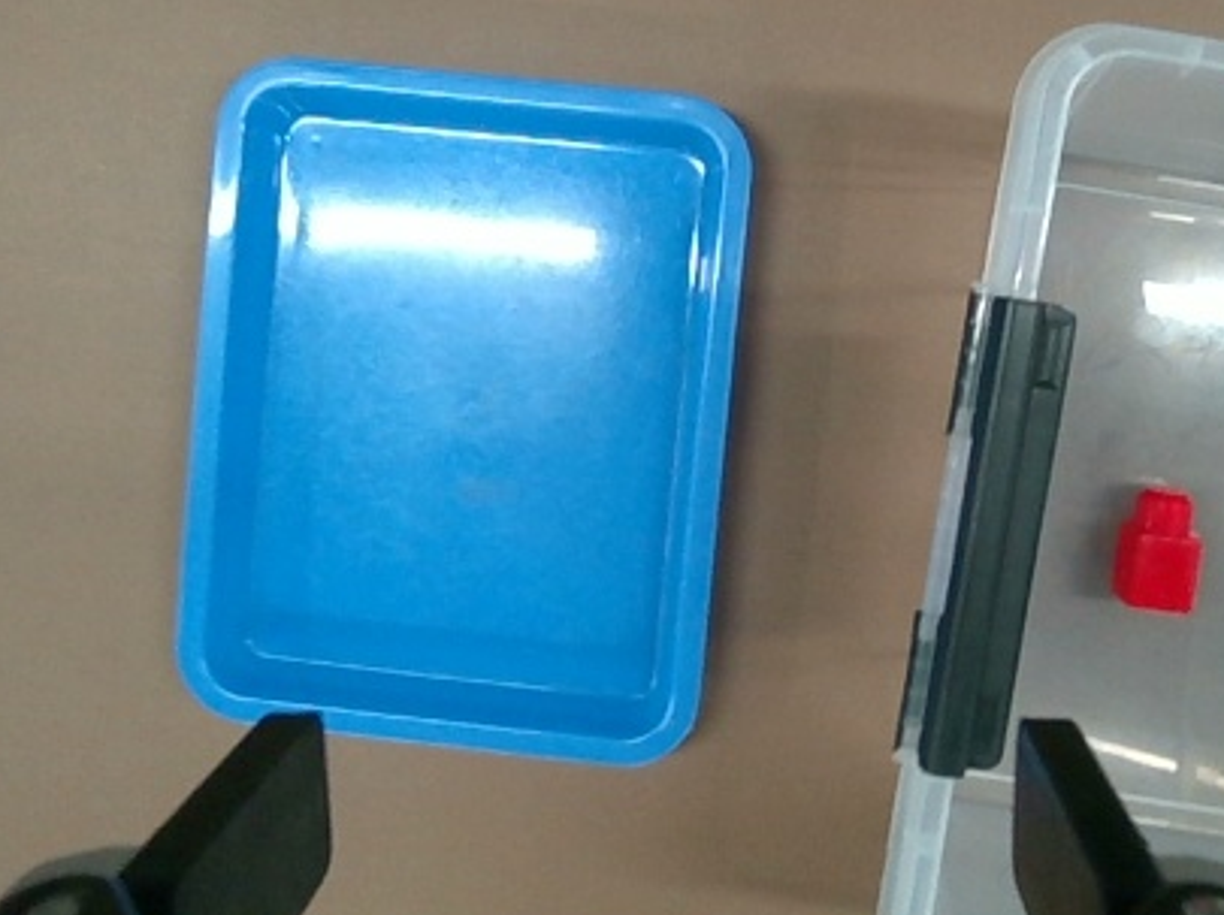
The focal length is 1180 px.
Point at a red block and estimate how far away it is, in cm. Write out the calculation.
Location: (1156, 554)
Edge pixels: (1152, 610), (1164, 486)
Size in the image = √((1164 − 1152)² + (610 − 486)²) = 125 px
Physical size ≈ 6.0 cm
Depth = focal length × physical size ÷ size in the image = 1180 × 6.0 ÷ 125 = 56.6 cm
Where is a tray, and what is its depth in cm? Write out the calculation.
Location: (479, 406)
Edge pixels: (430, 745), (492, 81)
Size in the image = √((492 − 430)² + (745 − 81)²) = 667 px
Physical size ≈ 33.2 cm
Depth = focal length × physical size ÷ size in the image = 1180 × 33.2 ÷ 667 = 58.7 cm
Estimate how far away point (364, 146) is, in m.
0.598
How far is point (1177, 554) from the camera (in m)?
0.561
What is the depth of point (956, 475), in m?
0.434
